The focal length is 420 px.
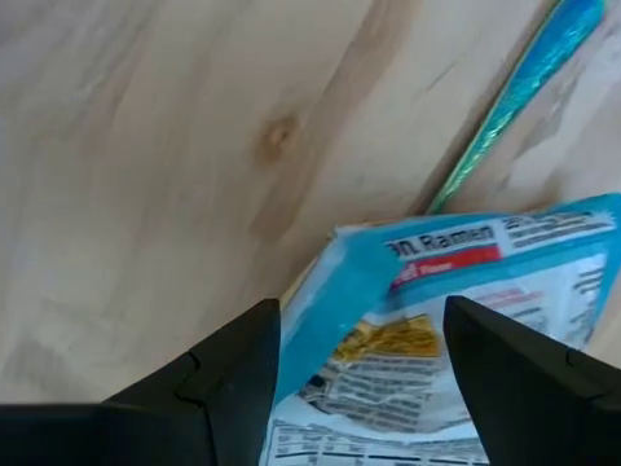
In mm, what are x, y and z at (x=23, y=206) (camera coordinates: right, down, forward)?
(-76, -7, 111)

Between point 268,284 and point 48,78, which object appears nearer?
point 48,78

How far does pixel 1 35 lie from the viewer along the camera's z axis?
0.096 metres

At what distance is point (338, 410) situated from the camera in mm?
113

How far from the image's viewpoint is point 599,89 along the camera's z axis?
0.144m

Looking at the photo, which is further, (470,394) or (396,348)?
(396,348)

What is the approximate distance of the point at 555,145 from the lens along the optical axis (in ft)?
0.487

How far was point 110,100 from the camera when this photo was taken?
107 millimetres

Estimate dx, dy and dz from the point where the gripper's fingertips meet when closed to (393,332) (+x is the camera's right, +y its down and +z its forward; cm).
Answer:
(1.0, 0.6, 0.2)

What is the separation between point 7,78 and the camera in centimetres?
9.9

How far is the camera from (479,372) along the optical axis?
0.281 ft

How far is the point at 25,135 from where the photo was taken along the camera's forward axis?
0.344 feet

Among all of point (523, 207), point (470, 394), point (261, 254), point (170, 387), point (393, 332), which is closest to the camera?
point (170, 387)

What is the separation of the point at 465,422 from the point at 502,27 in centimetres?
11.7

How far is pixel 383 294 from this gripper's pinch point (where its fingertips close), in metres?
0.008

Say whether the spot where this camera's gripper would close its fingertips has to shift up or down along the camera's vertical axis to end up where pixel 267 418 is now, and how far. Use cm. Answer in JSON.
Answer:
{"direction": "down", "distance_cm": 2.0}

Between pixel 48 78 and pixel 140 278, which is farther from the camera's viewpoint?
pixel 140 278

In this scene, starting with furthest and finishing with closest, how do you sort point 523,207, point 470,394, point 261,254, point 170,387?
1. point 523,207
2. point 261,254
3. point 470,394
4. point 170,387

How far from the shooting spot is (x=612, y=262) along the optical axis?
0.465ft

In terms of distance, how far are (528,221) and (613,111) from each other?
58mm

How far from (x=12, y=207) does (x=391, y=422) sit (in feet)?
0.382

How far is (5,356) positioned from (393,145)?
13.5cm

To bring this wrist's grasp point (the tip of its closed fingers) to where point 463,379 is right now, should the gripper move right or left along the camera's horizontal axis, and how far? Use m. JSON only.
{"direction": "right", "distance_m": 0.022}

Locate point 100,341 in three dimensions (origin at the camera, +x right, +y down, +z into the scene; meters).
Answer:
(-0.066, 0.034, 0.133)

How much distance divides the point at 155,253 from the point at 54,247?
2.7 cm

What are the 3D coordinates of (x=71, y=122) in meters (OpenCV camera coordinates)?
(-0.060, -0.028, 0.106)
